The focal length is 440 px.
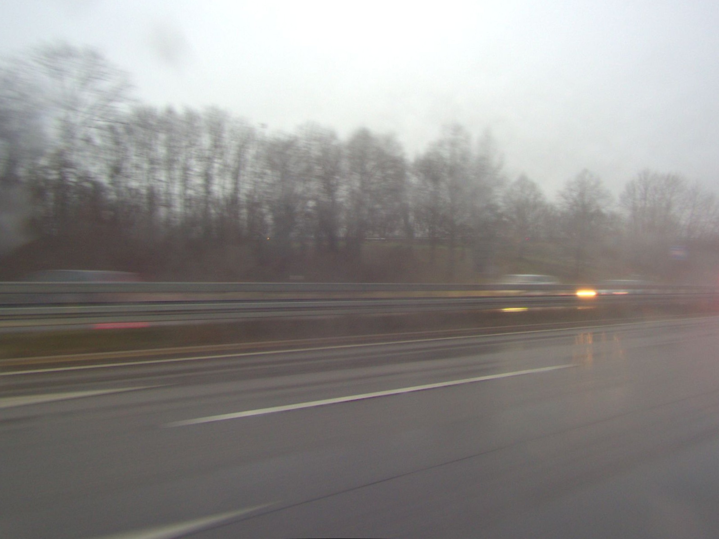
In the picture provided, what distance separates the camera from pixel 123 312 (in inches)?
327

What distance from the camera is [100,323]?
29.5 feet

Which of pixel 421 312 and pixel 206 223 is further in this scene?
pixel 206 223

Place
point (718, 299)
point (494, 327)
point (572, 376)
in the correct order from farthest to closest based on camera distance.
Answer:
point (718, 299) → point (494, 327) → point (572, 376)

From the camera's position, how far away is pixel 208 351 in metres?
8.07

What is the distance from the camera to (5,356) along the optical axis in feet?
22.6

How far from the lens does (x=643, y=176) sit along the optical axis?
2074 centimetres

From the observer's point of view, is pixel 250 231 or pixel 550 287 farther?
pixel 250 231

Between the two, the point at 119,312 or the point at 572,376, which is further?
the point at 119,312

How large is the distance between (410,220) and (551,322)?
50700 millimetres

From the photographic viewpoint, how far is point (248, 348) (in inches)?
338

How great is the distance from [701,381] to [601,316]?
9.49 m

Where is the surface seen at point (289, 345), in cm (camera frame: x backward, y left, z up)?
(-894, 144, -149)

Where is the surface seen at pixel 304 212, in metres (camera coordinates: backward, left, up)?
(-41.16, 5.17, 5.15)

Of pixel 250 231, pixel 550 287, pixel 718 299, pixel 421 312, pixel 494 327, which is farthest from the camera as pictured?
pixel 250 231

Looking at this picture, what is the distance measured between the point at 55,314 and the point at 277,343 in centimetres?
405

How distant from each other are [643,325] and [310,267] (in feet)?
74.0

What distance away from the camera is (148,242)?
98.3 feet

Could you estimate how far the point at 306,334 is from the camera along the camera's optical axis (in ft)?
31.3

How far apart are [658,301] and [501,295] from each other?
443 inches

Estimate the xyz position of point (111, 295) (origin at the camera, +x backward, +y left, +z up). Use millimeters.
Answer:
(-8479, 4865, -486)

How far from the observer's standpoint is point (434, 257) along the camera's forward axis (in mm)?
59033

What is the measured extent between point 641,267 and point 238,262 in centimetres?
2576
